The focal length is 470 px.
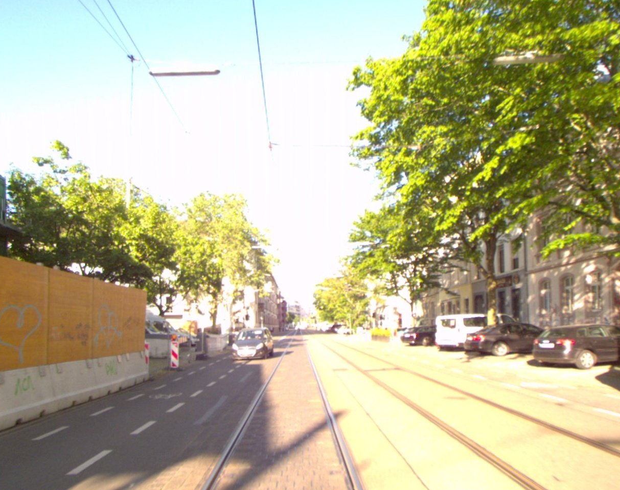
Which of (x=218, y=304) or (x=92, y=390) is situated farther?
(x=218, y=304)

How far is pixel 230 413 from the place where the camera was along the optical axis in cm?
885

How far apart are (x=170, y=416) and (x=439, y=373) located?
9027mm

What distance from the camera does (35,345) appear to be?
8830 millimetres

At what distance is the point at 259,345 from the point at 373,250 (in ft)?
64.6

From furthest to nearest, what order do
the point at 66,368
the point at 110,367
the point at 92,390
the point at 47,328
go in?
the point at 110,367 > the point at 92,390 > the point at 66,368 > the point at 47,328

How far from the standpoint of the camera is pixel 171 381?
15260 millimetres

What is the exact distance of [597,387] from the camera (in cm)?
1138

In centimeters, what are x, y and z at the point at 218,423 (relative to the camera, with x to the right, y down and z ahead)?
(-166, 318, 787)

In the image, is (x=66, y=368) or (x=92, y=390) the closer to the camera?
(x=66, y=368)

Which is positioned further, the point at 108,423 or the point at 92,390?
the point at 92,390

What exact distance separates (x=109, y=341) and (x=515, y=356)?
16.5 metres

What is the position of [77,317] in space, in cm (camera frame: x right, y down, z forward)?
(-545, 170, 1060)

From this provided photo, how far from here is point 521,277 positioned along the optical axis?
29.9 m

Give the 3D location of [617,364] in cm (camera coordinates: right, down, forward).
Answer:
(1038, 407, 1552)

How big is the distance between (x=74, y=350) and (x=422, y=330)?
25.9 meters

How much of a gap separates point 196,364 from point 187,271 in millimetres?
14106

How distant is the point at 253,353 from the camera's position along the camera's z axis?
21.7 metres

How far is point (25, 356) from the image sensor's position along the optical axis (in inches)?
335

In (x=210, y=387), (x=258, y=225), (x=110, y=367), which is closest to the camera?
(x=110, y=367)

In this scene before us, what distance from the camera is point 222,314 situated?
73.7 m

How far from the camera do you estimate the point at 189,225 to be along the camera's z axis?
60.9 m

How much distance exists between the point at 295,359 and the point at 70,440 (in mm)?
15729
